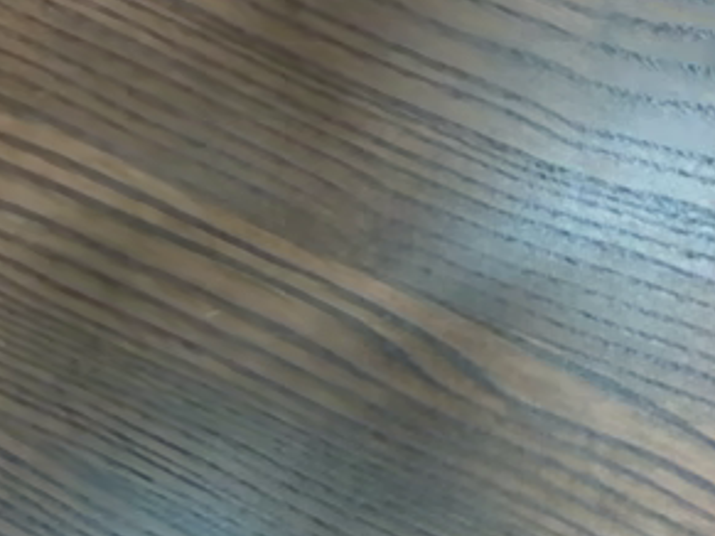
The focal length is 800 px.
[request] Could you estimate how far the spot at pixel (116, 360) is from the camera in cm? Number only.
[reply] 19.3
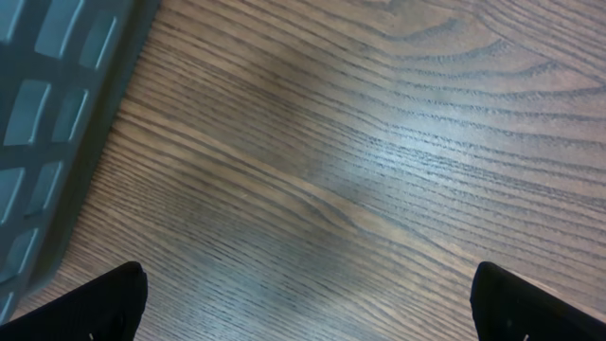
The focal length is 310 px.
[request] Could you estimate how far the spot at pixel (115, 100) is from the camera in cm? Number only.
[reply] 17.7
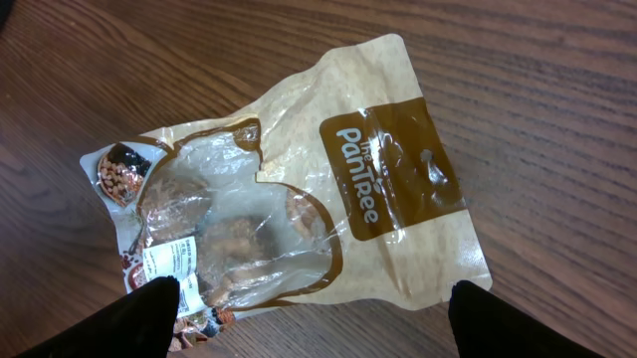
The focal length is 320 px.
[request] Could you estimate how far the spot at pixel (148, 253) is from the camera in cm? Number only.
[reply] 20.7
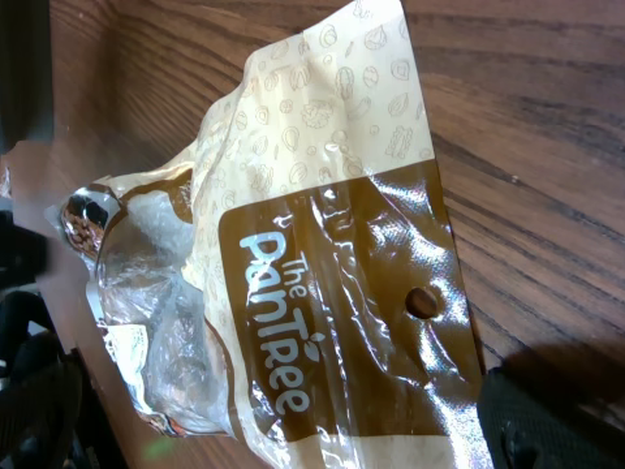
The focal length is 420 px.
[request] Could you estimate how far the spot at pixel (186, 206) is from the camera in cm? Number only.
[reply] 15.6
